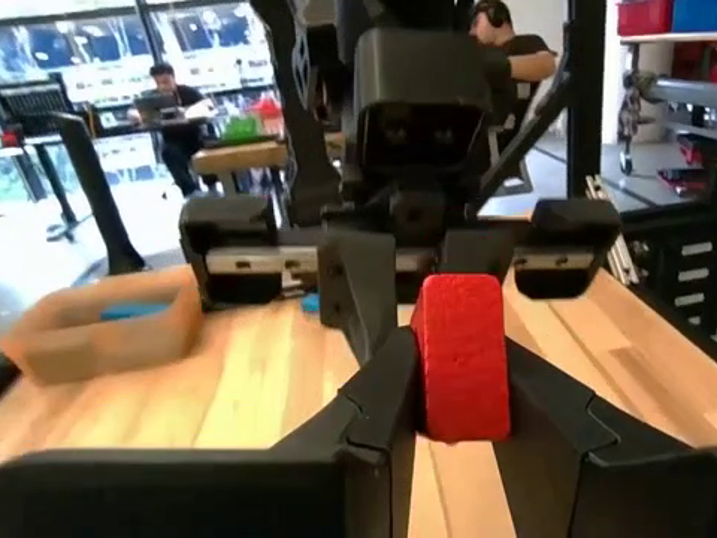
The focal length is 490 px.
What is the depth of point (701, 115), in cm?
304.4
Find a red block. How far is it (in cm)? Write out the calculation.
Location: (460, 356)
Endpoints: (455, 274), (466, 440)
Span in the image = sqrt((466 - 455)**2 + (440 - 274)**2) = 166 px
True span ~ 2.9 cm
Distance from the camera = focal length * true span / span in the image = 490 * 2.9 / 166 = 8.6 cm
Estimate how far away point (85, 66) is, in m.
3.362
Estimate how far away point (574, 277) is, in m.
0.236
